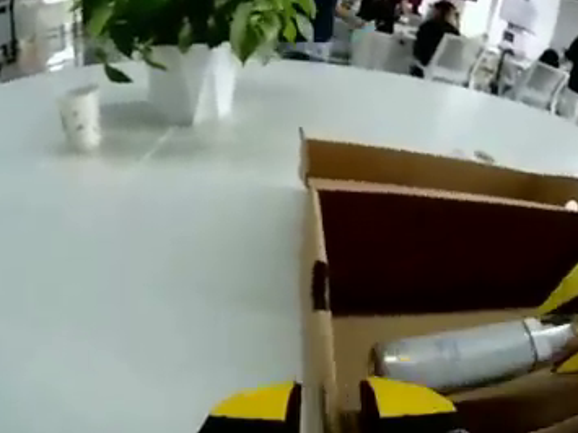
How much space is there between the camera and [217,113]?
1.711 feet

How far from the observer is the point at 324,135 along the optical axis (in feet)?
1.637

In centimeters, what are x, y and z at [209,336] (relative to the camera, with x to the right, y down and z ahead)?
(-5.5, 7.9, 21.8)

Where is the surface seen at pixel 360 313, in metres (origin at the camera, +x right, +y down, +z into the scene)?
(0.050, 0.069, 0.236)

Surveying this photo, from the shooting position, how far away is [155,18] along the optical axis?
36.9cm

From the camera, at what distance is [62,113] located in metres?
0.400

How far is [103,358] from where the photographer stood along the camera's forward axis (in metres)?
0.194

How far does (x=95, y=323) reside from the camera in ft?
0.710

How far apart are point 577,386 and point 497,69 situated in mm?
3855

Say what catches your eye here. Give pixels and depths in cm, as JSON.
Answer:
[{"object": "white tabletop", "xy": [46, 280], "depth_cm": 24.2}, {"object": "paper cup", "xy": [80, 118], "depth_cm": 40.6}, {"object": "white tube", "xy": [469, 355], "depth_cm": 13.4}, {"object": "potted plant", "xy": [189, 4], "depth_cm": 36.6}]

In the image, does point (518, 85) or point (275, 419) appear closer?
point (275, 419)

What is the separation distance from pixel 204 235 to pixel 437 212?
0.645 ft

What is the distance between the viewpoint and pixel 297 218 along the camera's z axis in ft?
1.080

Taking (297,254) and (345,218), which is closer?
(345,218)

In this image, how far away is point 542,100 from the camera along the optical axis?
2442 mm

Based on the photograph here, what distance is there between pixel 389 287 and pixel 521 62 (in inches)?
142.67

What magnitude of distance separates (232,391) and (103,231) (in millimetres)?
204

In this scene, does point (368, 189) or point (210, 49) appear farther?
point (210, 49)
